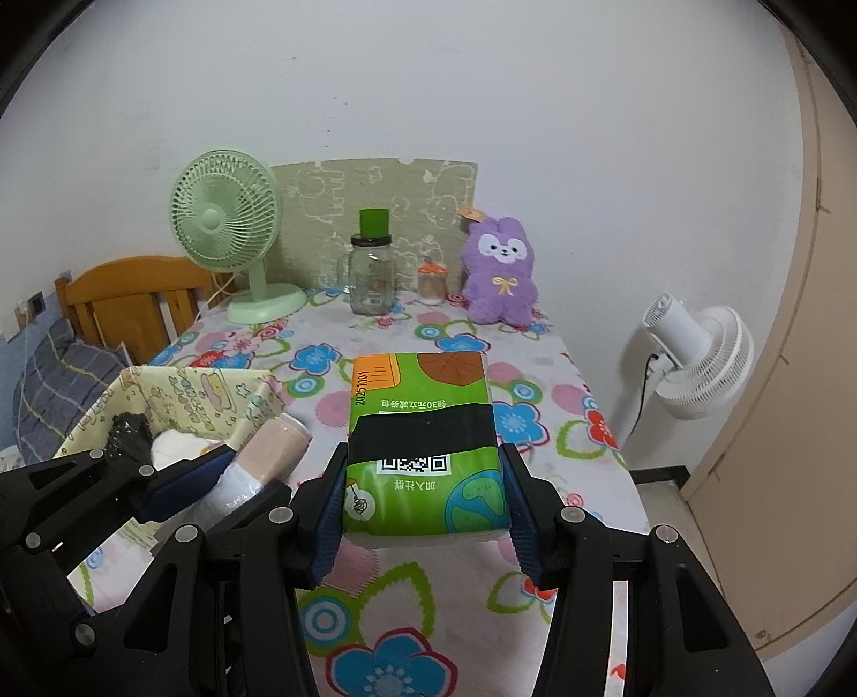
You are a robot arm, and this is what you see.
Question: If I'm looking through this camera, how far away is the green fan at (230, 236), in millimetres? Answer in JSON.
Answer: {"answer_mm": 424}

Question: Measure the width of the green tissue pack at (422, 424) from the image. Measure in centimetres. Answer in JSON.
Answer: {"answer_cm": 4.8}

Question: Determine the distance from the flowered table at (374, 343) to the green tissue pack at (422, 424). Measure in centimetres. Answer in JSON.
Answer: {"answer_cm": 40.0}

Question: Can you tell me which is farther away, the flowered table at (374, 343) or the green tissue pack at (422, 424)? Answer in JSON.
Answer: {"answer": "flowered table"}

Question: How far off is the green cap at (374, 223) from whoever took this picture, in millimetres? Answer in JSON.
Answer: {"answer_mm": 503}

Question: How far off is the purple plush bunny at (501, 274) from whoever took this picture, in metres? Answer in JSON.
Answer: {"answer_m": 0.547}

